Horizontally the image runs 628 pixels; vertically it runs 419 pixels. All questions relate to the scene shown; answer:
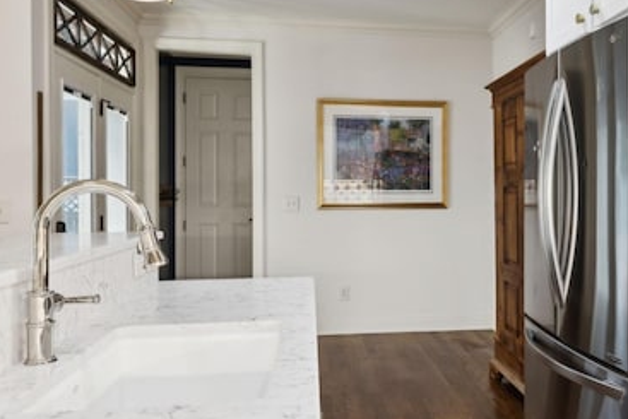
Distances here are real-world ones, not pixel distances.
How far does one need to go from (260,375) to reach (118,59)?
334cm

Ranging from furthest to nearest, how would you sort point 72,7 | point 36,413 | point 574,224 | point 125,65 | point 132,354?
point 125,65 > point 72,7 > point 574,224 > point 132,354 > point 36,413

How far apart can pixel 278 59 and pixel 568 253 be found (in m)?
3.32

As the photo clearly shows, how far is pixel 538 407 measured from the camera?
7.40 feet

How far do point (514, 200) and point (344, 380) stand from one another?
1504mm

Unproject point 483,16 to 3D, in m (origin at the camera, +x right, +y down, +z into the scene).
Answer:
(1.28, -1.47, 4.46)

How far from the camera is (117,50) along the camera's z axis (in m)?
4.30

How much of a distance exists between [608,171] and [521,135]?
5.03ft

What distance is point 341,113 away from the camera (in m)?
4.79

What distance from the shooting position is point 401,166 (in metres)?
4.84

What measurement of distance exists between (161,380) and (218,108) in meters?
4.72

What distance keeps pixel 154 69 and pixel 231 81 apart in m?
1.35

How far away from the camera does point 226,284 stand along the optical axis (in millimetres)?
2182

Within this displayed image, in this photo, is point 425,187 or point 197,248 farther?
point 197,248

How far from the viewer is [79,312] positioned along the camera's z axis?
5.16 feet

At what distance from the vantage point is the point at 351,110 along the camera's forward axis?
15.7ft

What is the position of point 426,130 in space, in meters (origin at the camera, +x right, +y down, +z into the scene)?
(0.91, -0.63, 4.83)

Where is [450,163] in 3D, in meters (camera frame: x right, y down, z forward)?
(1.11, -0.38, 4.85)

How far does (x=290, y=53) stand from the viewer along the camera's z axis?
15.7 ft

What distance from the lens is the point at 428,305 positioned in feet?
16.1

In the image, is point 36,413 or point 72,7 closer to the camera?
point 36,413

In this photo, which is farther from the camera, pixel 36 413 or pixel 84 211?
pixel 84 211

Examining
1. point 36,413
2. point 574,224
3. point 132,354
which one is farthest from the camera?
point 574,224
